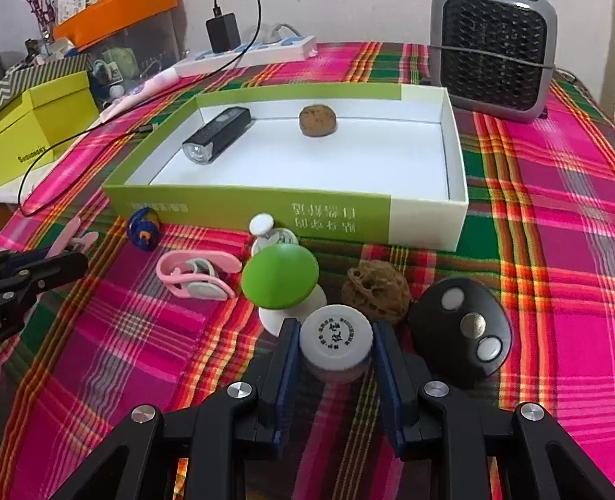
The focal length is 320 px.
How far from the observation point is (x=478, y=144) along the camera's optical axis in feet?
0.73

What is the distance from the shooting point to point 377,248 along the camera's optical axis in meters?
0.17

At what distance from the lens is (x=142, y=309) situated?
16.7 centimetres

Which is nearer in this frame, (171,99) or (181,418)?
(181,418)

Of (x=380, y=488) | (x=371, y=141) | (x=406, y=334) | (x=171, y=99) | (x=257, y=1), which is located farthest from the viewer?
(x=257, y=1)

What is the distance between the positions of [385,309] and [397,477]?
0.07 metres

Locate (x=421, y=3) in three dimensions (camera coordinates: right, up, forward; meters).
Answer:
(0.191, 0.437, 0.417)

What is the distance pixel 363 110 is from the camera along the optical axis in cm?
25.2

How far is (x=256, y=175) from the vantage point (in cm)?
22.8

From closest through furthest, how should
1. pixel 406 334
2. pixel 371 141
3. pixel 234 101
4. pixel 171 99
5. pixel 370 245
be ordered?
1. pixel 406 334
2. pixel 370 245
3. pixel 371 141
4. pixel 234 101
5. pixel 171 99

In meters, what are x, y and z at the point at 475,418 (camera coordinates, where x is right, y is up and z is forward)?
(0.040, -0.041, 0.062)

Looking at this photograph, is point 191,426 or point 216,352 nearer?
point 191,426

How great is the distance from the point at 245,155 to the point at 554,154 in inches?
10.28

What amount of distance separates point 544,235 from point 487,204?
42mm

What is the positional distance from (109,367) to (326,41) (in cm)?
62.2

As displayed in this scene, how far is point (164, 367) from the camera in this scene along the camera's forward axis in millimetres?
142

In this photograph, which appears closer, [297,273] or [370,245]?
[297,273]

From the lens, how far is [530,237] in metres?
0.15

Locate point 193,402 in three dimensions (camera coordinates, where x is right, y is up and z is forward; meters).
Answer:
(-0.053, -0.069, 0.128)

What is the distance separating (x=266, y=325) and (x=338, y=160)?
5.23 inches

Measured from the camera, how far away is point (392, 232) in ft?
0.52

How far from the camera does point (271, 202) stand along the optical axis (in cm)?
16.6

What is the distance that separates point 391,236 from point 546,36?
22.5 cm
